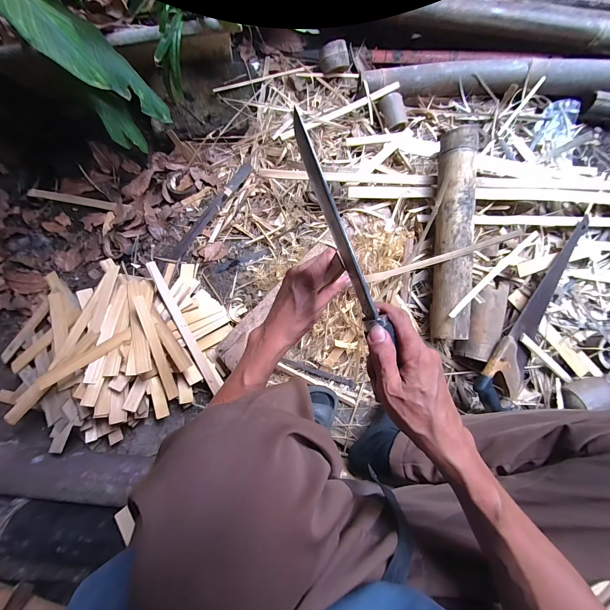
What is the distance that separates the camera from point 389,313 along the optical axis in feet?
0.912

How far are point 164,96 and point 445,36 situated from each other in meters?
0.768

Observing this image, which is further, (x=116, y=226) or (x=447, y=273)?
(x=116, y=226)

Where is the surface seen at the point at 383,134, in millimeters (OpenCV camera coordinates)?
(210, -455, 748)

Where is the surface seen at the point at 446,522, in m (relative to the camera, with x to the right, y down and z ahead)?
(0.183, 0.281, 0.361)

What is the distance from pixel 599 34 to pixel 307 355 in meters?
1.083

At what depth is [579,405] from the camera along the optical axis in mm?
593

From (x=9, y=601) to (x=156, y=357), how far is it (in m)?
0.406

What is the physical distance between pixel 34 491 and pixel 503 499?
0.789 metres

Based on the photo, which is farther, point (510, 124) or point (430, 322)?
point (510, 124)

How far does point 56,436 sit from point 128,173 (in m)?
0.697

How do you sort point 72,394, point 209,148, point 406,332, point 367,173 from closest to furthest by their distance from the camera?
point 406,332 < point 72,394 < point 367,173 < point 209,148

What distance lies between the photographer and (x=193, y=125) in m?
0.738

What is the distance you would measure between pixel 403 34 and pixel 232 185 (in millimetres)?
630

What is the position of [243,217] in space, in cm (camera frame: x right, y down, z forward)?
(-16.3, -23.0, 74.0)

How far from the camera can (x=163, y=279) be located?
671 millimetres

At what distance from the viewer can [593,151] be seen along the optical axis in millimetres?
769

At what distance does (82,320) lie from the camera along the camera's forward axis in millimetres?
613

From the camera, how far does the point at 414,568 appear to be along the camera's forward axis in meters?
0.313

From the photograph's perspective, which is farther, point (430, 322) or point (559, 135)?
point (559, 135)

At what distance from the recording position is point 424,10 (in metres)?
0.733

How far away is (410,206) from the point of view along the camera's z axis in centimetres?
67.1

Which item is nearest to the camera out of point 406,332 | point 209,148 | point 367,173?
point 406,332
